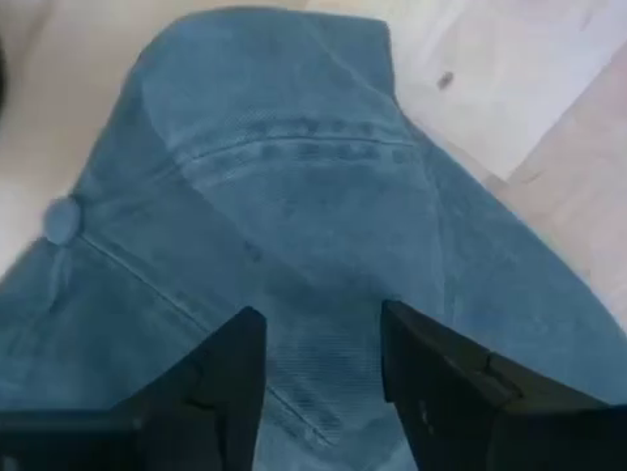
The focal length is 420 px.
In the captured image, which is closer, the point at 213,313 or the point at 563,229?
the point at 213,313

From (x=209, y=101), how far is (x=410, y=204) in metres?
0.059

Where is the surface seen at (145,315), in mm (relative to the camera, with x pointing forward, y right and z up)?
(113, -46, -22)

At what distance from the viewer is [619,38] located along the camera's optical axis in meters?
0.141

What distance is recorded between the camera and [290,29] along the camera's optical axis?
116 millimetres

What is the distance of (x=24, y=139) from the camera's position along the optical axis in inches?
6.68

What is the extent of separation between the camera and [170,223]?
0.111m

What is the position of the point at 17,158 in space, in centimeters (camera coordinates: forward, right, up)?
(17.1, -12.7, 3.3)

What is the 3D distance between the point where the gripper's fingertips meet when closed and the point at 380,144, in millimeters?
47

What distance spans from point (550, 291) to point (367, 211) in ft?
0.206

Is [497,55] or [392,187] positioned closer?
[392,187]

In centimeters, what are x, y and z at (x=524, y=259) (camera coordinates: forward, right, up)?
(13.0, 6.2, -0.7)

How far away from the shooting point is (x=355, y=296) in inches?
4.29

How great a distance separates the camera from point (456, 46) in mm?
146

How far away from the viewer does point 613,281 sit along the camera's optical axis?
15.3 cm

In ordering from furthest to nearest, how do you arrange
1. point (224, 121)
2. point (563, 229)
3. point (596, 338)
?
point (563, 229) → point (596, 338) → point (224, 121)

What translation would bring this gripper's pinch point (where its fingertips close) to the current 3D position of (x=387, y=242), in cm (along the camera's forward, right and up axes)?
(0.2, 1.8, 1.8)

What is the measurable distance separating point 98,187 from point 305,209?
5.9 cm

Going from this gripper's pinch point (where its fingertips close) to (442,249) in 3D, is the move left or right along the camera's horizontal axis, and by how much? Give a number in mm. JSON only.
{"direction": "right", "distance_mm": 34}

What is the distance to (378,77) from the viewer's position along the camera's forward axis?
12.5 cm

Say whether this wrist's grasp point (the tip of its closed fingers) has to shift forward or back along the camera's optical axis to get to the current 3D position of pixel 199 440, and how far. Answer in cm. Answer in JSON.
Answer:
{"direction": "back", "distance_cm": 6.1}

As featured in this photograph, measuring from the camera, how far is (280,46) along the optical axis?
0.370 ft

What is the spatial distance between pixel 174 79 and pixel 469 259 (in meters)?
0.095

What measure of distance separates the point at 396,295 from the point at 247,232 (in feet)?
0.137

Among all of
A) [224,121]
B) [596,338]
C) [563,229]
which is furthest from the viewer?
[563,229]

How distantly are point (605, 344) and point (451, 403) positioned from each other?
0.084m
